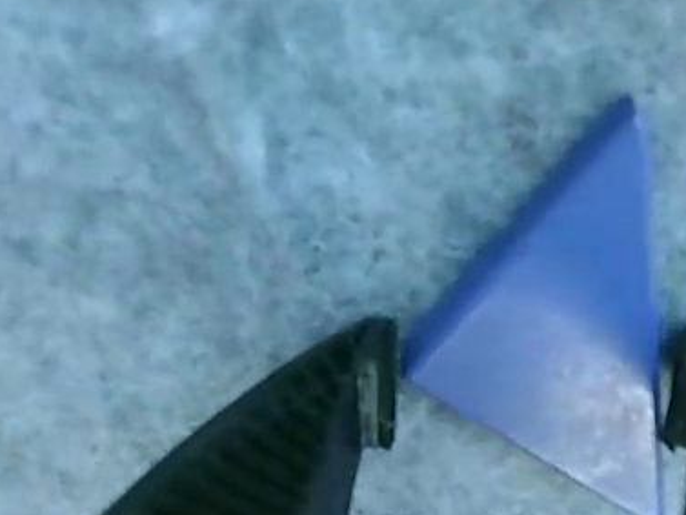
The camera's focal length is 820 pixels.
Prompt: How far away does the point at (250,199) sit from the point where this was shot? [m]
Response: Maybe 0.109 meters.

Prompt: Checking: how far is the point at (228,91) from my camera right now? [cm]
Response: Looks like 10.2 centimeters.

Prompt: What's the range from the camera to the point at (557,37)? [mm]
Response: It's about 94 millimeters away.

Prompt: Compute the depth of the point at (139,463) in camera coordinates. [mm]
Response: 136 millimeters or so.

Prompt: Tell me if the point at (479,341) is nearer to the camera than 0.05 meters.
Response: no

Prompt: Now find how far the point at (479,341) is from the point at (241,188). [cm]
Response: Around 3.7 centimeters.

